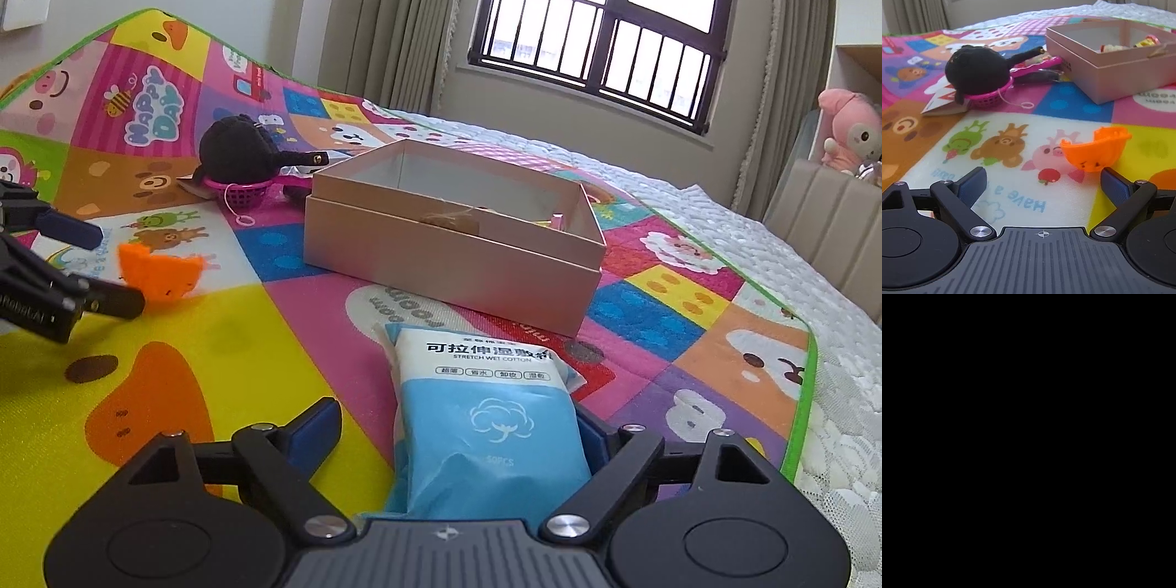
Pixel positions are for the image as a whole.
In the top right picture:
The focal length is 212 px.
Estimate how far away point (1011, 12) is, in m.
1.94
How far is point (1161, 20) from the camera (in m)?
0.75
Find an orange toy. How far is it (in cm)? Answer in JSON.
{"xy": [1094, 148], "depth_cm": 14.9}
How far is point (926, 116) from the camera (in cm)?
28.8
